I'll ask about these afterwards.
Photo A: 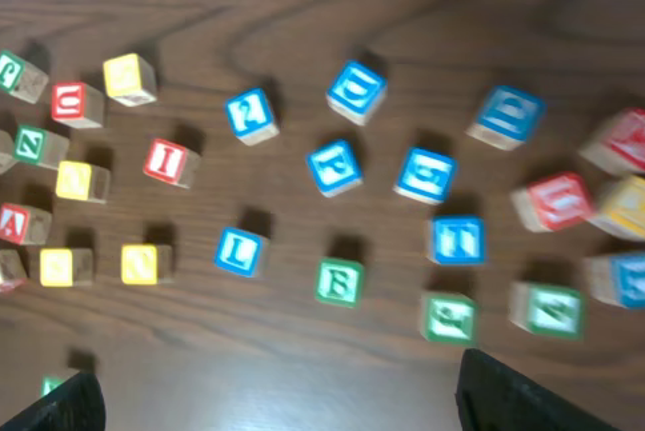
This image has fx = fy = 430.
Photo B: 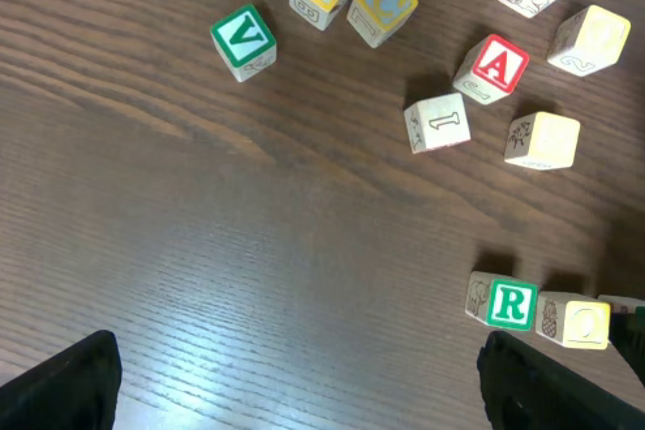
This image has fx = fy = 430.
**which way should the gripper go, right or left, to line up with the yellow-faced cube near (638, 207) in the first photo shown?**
Right.

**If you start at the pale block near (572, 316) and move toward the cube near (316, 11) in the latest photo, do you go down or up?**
Up.

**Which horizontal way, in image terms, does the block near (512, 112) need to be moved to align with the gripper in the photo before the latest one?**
Left.

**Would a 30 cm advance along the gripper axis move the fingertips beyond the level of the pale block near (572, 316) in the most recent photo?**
Yes.

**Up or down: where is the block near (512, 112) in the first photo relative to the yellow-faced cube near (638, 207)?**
Up.

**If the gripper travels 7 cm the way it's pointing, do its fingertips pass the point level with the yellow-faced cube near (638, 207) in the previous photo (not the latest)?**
No.

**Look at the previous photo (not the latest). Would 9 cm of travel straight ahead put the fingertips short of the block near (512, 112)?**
Yes.

